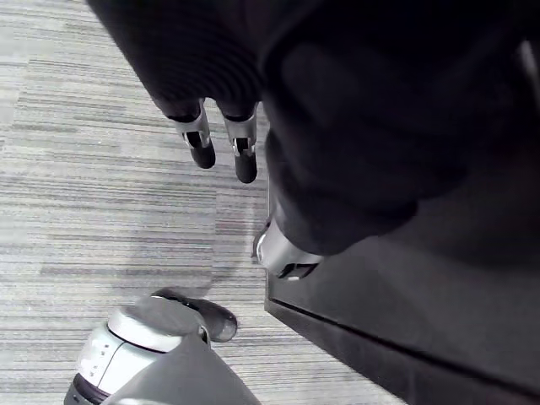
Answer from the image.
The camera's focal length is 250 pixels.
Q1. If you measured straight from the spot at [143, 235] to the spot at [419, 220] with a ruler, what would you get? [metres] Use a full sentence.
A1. The spot at [143, 235] and the spot at [419, 220] sit about 0.609 metres from each other.

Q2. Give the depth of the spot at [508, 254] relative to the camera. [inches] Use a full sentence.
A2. In camera coordinates, the spot at [508, 254] has a depth of 2.3 inches.

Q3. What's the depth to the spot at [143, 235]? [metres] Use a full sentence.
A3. The range from the camera to the spot at [143, 235] is 0.578 metres.

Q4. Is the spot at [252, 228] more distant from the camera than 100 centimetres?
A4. No.

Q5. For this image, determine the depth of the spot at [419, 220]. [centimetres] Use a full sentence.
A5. The camera is separated from the spot at [419, 220] by 8.1 centimetres.

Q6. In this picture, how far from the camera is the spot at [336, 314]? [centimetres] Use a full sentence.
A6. The spot at [336, 314] sits 12.8 centimetres from the camera.

